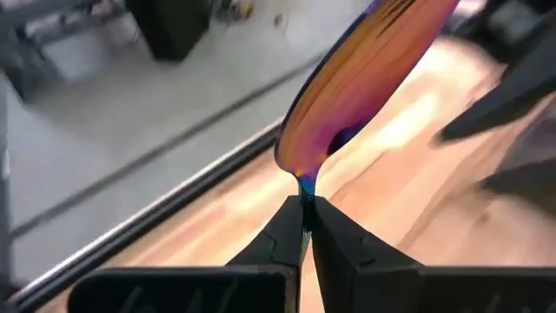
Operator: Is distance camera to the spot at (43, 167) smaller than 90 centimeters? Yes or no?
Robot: no
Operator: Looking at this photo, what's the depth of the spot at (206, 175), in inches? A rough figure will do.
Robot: I'd say 16 inches.
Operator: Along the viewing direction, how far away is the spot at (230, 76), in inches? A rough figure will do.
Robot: That's 82 inches.
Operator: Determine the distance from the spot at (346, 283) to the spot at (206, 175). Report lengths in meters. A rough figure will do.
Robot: I'd say 0.37 meters.
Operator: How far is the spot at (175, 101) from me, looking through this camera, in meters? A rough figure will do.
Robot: It's roughly 1.96 meters from the lens.
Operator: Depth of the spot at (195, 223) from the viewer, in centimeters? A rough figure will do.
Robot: Approximately 39 centimeters.
